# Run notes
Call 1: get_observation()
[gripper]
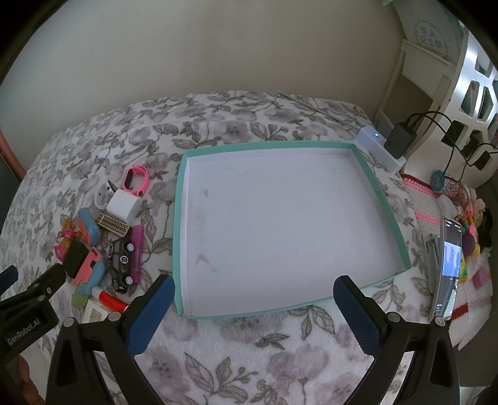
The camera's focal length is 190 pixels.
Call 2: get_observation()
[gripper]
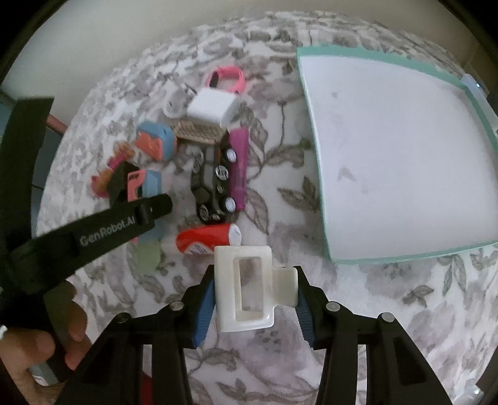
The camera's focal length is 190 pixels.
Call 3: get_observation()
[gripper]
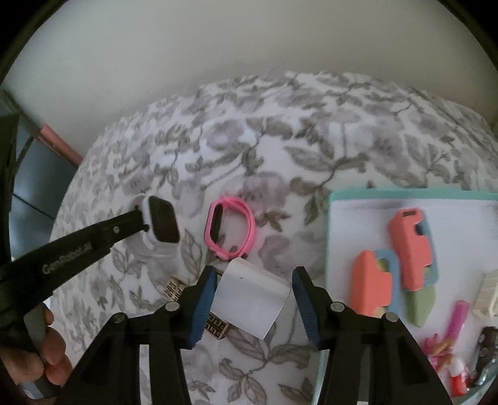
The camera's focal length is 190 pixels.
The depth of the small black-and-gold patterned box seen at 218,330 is 14.5 centimetres.
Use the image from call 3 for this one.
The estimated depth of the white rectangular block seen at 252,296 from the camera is 10.4 centimetres.
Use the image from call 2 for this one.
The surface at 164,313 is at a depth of 6.8 centimetres.
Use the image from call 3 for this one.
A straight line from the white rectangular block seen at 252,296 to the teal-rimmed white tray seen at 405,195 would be 15.1 centimetres long.
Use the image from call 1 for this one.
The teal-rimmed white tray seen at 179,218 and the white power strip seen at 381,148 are 38.0 centimetres apart.
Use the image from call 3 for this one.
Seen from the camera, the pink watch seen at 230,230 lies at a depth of 19.5 centimetres.
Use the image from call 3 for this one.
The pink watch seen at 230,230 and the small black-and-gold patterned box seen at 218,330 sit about 9.9 centimetres from each other.
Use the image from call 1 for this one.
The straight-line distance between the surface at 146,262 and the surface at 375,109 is 71.8 centimetres.
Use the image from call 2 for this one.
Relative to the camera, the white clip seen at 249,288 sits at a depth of 14.7 centimetres.
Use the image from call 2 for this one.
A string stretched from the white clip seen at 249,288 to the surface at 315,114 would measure 17.1 centimetres.
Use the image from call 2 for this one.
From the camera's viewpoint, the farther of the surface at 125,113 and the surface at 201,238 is the surface at 125,113.
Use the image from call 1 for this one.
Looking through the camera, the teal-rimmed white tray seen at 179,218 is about 22.2 centimetres away.
